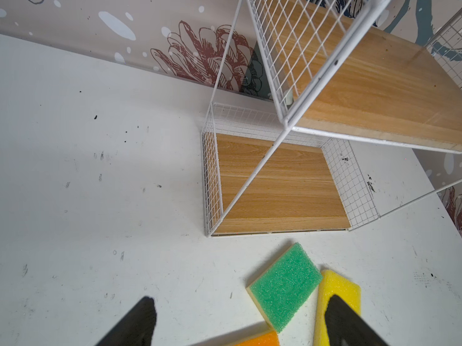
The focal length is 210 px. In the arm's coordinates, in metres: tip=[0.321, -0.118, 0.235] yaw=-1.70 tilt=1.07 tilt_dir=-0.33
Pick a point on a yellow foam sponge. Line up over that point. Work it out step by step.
Yellow foam sponge: pixel (335, 284)
Spot straight below the gripper: (176, 320)
Error right in the picture ≈ 0.250 m
Error up in the picture ≈ 0.048 m
Picture right, in the arm's axes = (cos(yaw), sin(yaw)) = (cos(-1.70), sin(-1.70)) = (-0.129, -0.992)
Picture up, in the arm's axes = (-sin(yaw), cos(yaw)) = (0.992, -0.129)
Move = error right × picture right + error up × picture up = 0.250 × (-0.129, -0.992) + 0.048 × (0.992, -0.129) = (0.015, -0.254) m
Target = tip + move = (0.321, -0.118) + (0.015, -0.254) = (0.336, -0.372) m
Distance to move = √(0.015² + (-0.254)²) = 0.254 m
Lined up to begin with (within 0.02 m)? 0.254 ≥ 0.02, so no
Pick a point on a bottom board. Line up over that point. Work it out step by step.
Bottom board: pixel (289, 200)
Spot straight below the gripper: (176, 320)
Error right in the picture ≈ 0.184 m
Error up in the picture ≈ 0.184 m
Picture right, in the arm's axes = (cos(yaw), sin(yaw)) = (cos(-1.70), sin(-1.70)) = (-0.129, -0.992)
Picture up, in the arm's axes = (-sin(yaw), cos(yaw)) = (0.992, -0.129)
Move = error right × picture right + error up × picture up = 0.184 × (-0.129, -0.992) + 0.184 × (0.992, -0.129) = (0.159, -0.206) m
Target = tip + move = (0.321, -0.118) + (0.159, -0.206) = (0.480, -0.324) m
Distance to move = √(0.159² + (-0.206)²) = 0.260 m
Lined up to begin with (within 0.02 m)? 0.260 ≥ 0.02, so no
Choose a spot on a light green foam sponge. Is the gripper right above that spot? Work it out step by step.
Light green foam sponge: pixel (281, 289)
Spot straight below the gripper: (176, 320)
Error right in the picture ≈ 0.146 m
Error up in the picture ≈ 0.037 m
Picture right, in the arm's axes = (cos(yaw), sin(yaw)) = (cos(-1.70), sin(-1.70)) = (-0.129, -0.992)
Picture up, in the arm's axes = (-sin(yaw), cos(yaw)) = (0.992, -0.129)
Move = error right × picture right + error up × picture up = 0.146 × (-0.129, -0.992) + 0.037 × (0.992, -0.129) = (0.018, -0.150) m
Target = tip + move = (0.321, -0.118) + (0.018, -0.150) = (0.339, -0.268) m
Distance to move = √(0.018² + (-0.150)²) = 0.151 m
Lined up (within 0.02 m)? 0.151 ≥ 0.02, so no
